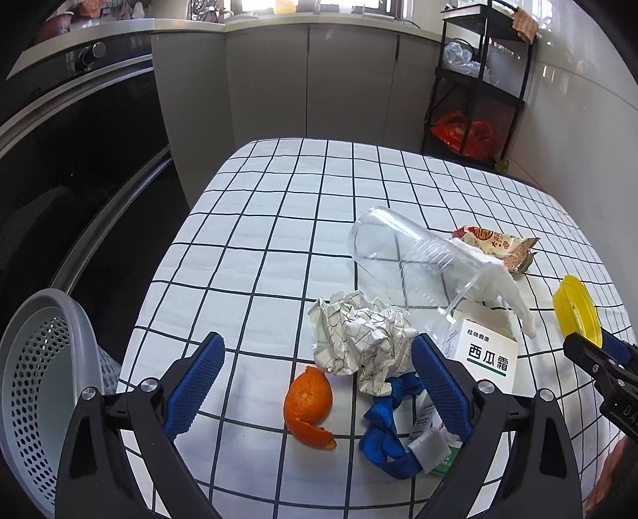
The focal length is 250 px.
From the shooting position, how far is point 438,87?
733 mm

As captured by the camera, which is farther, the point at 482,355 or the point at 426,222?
the point at 426,222

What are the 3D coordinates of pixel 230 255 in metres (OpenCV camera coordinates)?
(-0.080, -0.011, 0.209)

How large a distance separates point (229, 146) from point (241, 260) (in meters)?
1.02

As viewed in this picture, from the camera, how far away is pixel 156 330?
0.508 feet

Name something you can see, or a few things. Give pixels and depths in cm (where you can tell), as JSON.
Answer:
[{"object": "blue strap", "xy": [385, 431], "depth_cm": 10.5}, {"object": "white box", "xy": [485, 351], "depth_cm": 12.4}, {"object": "snack wrapper", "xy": [495, 244], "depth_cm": 20.8}, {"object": "clear cup", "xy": [407, 264]}, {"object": "crumpled paper ball", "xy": [361, 339], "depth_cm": 11.0}, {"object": "grey basket", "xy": [40, 383]}]

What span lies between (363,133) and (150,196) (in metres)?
0.89

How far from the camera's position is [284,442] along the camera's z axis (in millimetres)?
115

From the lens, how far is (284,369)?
14.6cm

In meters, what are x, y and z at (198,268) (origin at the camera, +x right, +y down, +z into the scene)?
(-0.106, 0.001, 0.198)

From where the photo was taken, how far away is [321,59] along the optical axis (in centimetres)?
72.5

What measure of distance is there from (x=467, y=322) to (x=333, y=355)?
95mm

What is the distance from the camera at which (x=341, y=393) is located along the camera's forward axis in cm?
13.7

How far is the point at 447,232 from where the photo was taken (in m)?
0.24

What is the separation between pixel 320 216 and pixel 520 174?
78.4 cm

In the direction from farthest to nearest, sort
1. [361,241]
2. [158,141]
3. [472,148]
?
[472,148] → [158,141] → [361,241]

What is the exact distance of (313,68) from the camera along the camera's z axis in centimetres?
76.0

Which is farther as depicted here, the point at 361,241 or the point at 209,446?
the point at 361,241
